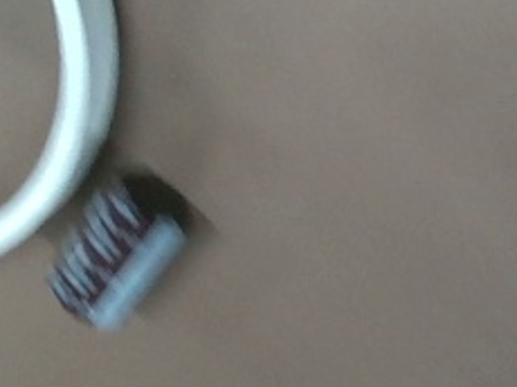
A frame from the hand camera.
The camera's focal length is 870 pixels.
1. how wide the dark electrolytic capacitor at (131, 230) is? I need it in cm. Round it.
3cm
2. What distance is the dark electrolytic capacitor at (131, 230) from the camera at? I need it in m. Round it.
0.27m
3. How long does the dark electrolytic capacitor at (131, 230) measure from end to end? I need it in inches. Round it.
2in
